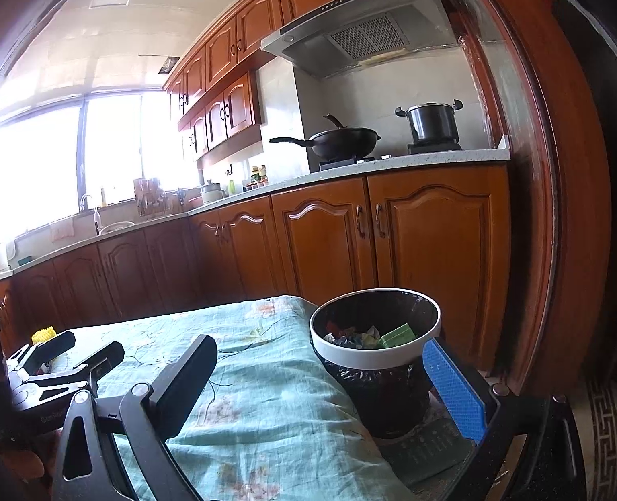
Checking: how far is the spot at pixel (214, 437) from my camera right now? Reply in plain English.
=> Somewhere near 0.181 meters.
what depth is the spot at pixel (322, 196) at
Reply in plain English.
=> Its depth is about 0.889 meters.
In this picture, how far from the camera is the spot at pixel (288, 450)? Reply in plain English.
=> Estimated at 0.164 meters.
